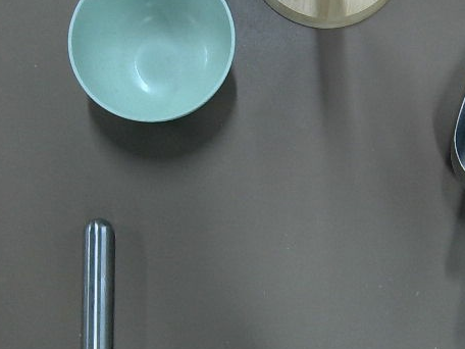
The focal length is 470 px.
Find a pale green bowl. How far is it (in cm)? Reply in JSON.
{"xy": [153, 37], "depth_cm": 43.0}
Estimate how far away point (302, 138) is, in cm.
43.0
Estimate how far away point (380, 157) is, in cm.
42.9
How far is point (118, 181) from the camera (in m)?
0.426
